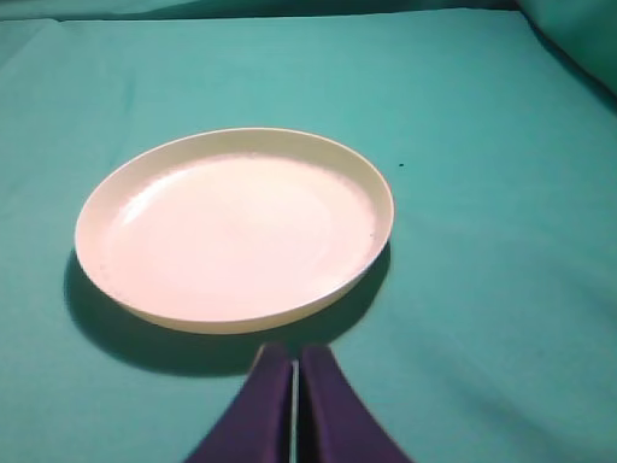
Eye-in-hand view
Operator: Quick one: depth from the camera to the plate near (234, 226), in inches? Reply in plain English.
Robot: It's 14.3 inches away.
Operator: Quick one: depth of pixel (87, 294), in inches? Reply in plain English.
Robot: It's 12.6 inches away.
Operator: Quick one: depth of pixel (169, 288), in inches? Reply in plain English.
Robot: It's 12.6 inches away.
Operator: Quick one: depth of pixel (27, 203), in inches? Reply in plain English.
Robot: It's 15.4 inches away.
